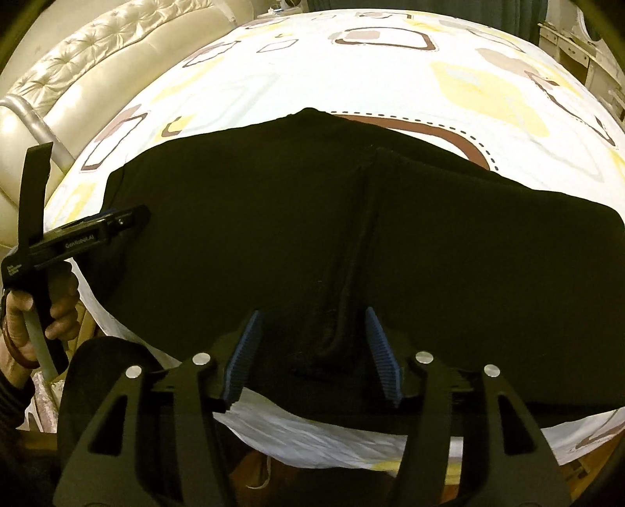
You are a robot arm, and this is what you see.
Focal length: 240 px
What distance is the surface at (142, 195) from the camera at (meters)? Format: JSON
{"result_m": 0.216}
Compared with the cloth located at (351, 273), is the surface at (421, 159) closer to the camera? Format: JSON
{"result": false}
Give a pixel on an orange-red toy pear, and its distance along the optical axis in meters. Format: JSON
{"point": null, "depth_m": null}
